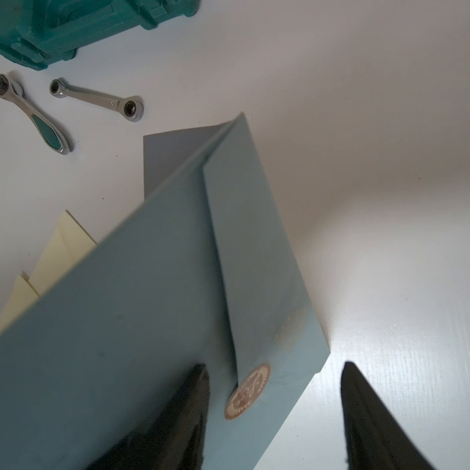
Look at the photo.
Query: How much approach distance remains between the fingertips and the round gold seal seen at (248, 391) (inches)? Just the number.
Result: 1.0
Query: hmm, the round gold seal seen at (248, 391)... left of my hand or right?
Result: left
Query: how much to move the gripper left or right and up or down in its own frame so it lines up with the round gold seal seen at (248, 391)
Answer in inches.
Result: 0.5 left, 1.6 down
